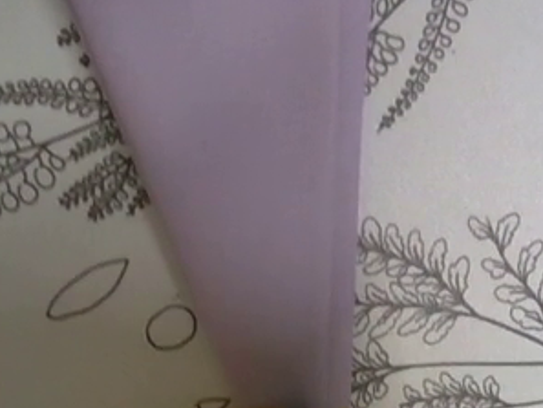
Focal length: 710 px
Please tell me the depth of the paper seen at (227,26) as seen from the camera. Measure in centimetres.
8.4 centimetres, roughly.
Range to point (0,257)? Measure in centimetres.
About 8.5 centimetres.
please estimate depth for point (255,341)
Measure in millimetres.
Its depth is about 92 millimetres.
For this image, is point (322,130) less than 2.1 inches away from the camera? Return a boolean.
false
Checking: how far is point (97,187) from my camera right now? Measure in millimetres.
Point (97,187) sits about 85 millimetres away.
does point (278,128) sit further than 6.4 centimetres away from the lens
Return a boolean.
true
